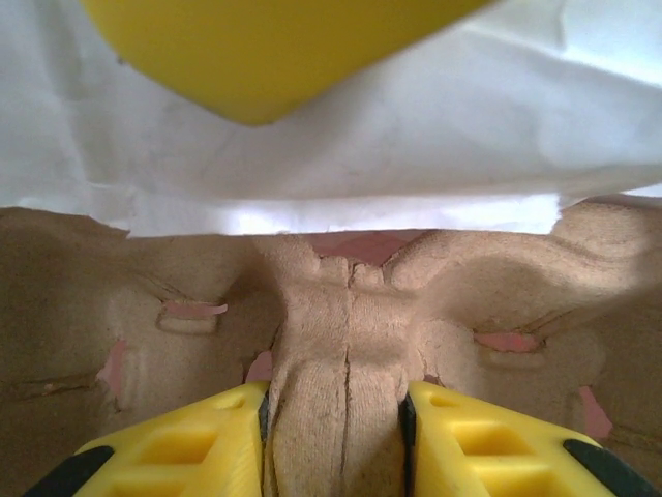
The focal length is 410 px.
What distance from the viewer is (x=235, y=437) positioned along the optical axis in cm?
6.6

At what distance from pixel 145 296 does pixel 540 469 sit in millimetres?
99

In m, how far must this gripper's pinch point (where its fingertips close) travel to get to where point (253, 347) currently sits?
0.029

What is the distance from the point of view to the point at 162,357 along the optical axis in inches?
4.36

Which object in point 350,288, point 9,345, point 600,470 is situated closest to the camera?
point 600,470

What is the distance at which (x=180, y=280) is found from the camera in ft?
0.347

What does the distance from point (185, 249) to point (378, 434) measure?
5.9 centimetres

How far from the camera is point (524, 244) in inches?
3.15

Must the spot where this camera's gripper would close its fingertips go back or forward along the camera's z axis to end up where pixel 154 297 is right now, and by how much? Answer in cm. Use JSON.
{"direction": "forward", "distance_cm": 1.9}

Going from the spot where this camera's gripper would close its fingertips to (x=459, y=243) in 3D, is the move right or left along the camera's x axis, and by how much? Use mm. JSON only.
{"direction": "right", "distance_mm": 23}

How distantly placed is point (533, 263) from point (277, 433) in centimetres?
5.9

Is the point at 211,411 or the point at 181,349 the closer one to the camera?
the point at 211,411

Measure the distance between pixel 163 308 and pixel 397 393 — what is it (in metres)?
0.070

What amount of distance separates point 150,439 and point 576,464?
0.213 ft

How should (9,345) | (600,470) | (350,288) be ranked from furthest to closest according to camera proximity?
(9,345) → (350,288) → (600,470)

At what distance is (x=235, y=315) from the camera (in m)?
0.111

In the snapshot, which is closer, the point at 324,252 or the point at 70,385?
the point at 324,252

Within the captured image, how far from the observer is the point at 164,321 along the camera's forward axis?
112 millimetres

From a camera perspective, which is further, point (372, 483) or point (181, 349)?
point (181, 349)

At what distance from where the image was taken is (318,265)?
7.7 cm

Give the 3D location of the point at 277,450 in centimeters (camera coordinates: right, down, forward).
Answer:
(-0.9, 3.5, 7.1)

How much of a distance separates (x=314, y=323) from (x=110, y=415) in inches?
3.00

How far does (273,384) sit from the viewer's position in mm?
75

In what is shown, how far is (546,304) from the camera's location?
0.313 ft

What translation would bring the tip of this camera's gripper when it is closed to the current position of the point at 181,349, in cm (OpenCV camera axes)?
(-4.3, -0.7, 1.7)

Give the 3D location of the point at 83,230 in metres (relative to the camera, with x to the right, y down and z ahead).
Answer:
(-0.058, -0.004, 0.094)

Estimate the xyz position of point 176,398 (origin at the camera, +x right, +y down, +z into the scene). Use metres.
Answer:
(-0.042, 0.040, 0.109)
